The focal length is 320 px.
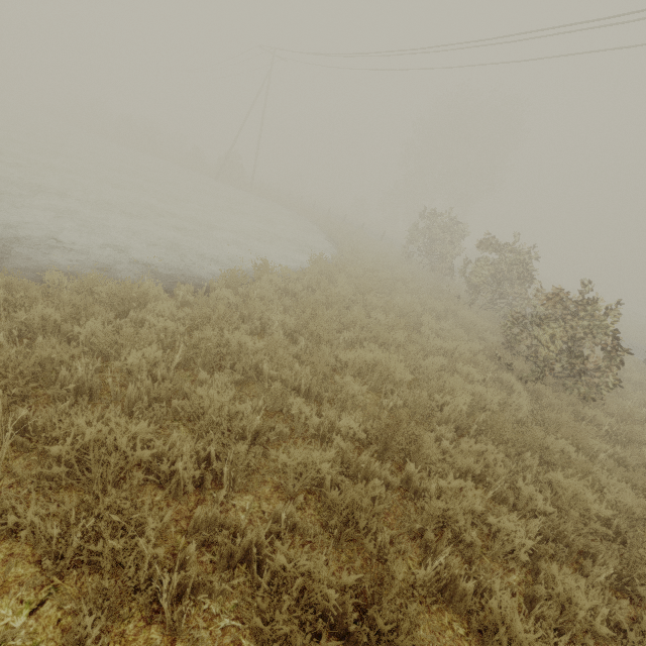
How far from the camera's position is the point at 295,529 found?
9.62ft

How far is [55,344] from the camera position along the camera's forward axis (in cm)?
369

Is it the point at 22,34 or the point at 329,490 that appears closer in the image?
the point at 329,490

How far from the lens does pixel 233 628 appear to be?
2.24 m

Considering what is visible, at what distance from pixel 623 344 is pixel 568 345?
1467 centimetres

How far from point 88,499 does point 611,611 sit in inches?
186

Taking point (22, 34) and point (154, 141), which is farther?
point (22, 34)

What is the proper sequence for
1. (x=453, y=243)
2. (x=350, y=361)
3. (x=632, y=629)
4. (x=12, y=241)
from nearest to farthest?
(x=632, y=629) → (x=350, y=361) → (x=12, y=241) → (x=453, y=243)

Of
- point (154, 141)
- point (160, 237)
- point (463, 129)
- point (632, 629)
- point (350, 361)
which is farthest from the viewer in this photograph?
point (463, 129)

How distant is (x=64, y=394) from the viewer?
327 cm

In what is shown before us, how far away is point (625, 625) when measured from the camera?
285 centimetres

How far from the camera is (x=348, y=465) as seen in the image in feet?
11.6

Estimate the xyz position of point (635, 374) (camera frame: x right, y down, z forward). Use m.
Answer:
(10.25, 1.70, 10.59)

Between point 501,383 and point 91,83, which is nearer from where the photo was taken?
point 501,383

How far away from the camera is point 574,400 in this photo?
270 inches

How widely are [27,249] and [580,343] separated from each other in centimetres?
1237

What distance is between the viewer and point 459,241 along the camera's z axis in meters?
18.0

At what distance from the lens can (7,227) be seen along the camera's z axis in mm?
7172

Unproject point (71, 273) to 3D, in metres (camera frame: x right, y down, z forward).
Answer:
(-4.75, -0.94, 6.09)

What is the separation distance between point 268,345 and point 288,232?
15091 mm

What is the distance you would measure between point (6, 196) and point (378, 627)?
42.6 ft

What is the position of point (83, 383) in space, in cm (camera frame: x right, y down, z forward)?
(-257, 64, 346)
